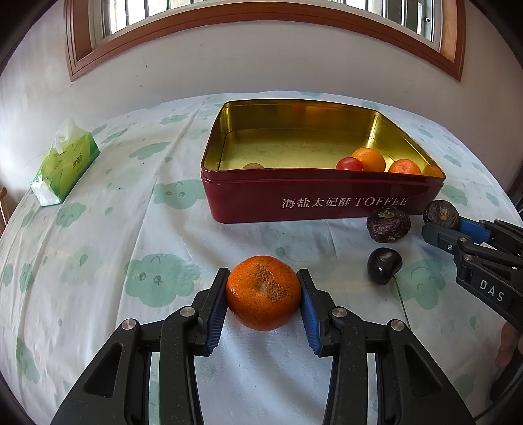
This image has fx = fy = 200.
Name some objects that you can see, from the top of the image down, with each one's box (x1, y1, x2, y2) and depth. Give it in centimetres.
1. red metal tin box: [201, 99, 445, 223]; 22.5 cm
2. red cherry tomato: [336, 157, 364, 171]; 17.7 cm
3. small brown round fruit: [367, 207, 411, 243]; 13.5 cm

